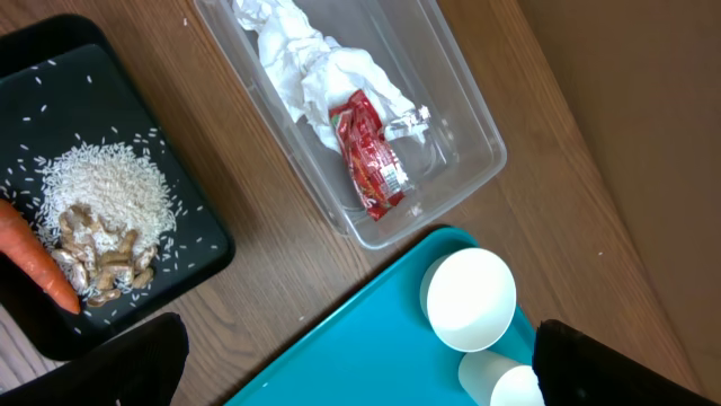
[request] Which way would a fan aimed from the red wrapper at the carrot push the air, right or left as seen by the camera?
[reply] Left.
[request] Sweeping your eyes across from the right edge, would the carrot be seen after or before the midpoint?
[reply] After.
